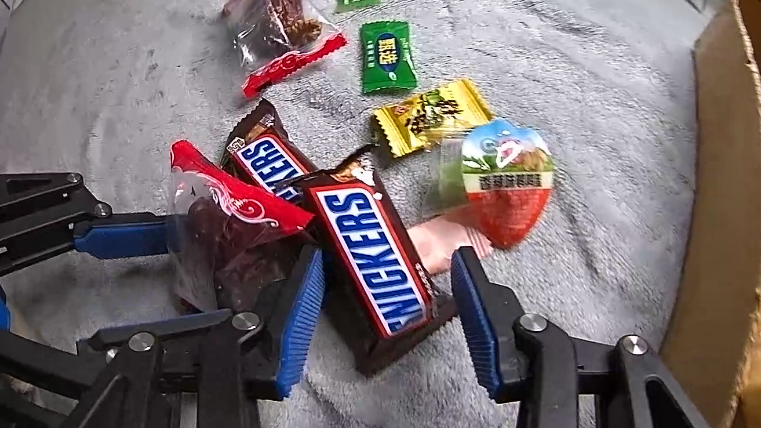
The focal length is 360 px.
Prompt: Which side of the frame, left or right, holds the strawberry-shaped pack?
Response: Right

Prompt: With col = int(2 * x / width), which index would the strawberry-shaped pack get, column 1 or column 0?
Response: Column 1

